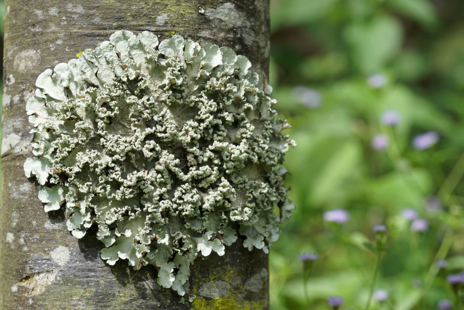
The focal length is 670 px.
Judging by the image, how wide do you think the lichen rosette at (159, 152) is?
10.7 cm.

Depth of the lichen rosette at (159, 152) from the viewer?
25.5 cm.

